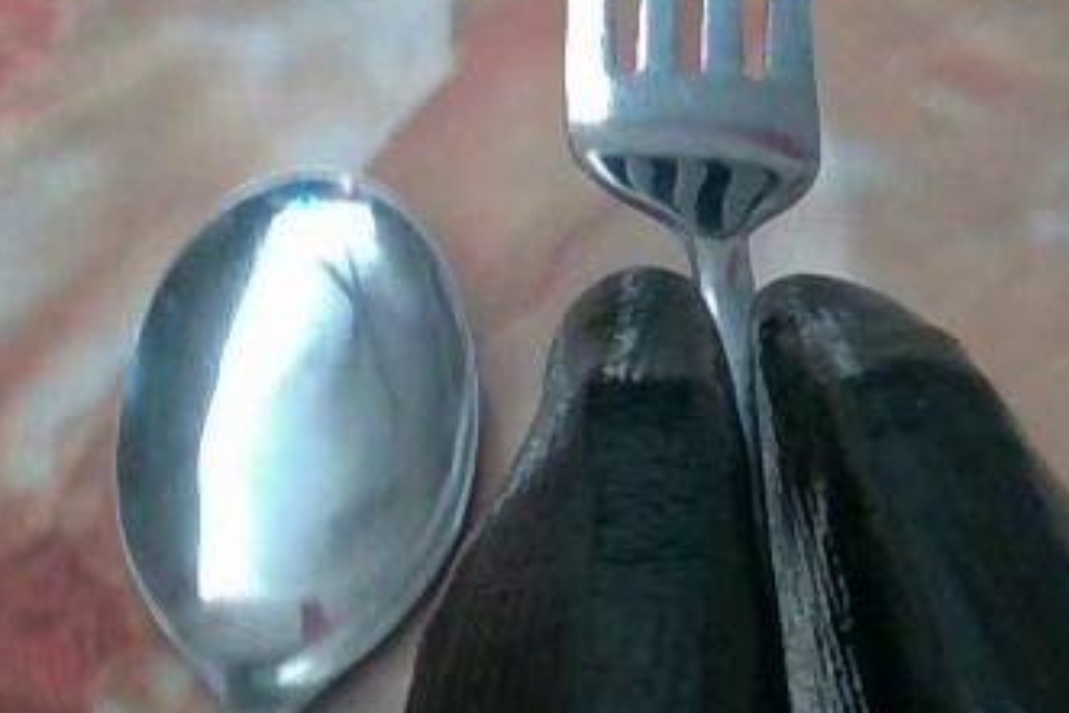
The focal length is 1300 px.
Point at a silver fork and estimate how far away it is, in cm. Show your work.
Pixel: (712, 153)
Edge pixels: (566, 85), (815, 85)
Apparent span = 815 - 566 = 249 px
True span ~ 2.8 cm
Distance = focal length * true span / apparent span = 1300 * 2.8 / 249 = 14.6 cm
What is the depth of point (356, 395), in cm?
12.8
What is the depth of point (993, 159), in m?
0.152
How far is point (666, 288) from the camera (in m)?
0.106
